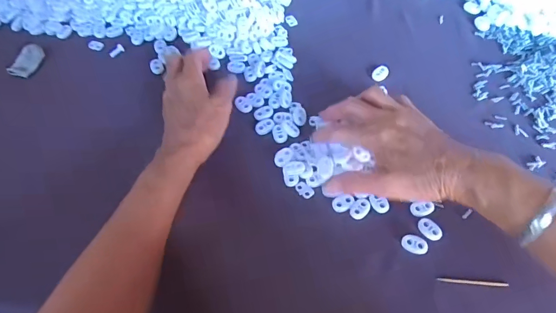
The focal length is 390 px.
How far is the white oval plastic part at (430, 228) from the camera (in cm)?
36.0
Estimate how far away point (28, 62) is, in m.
0.495
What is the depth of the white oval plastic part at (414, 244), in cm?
35.4
